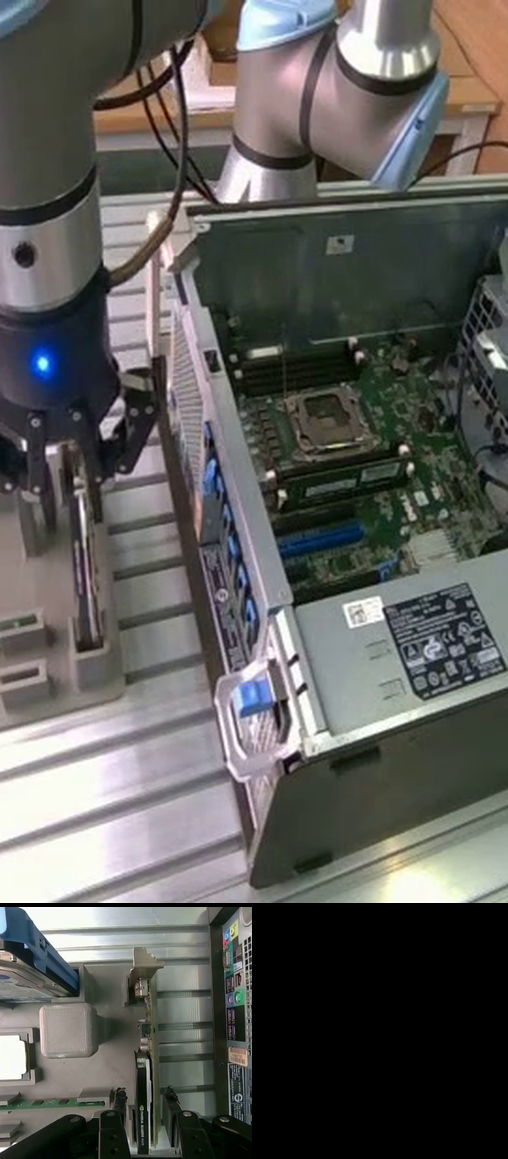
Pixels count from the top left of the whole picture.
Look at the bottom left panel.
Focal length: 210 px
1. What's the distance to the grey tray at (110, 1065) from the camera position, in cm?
~25 cm
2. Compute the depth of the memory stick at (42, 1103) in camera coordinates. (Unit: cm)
~24 cm
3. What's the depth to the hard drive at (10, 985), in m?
~0.16 m
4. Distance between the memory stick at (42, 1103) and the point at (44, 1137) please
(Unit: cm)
~17 cm
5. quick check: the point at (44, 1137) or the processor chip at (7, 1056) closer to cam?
the point at (44, 1137)
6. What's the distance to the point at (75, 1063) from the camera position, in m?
~0.25 m
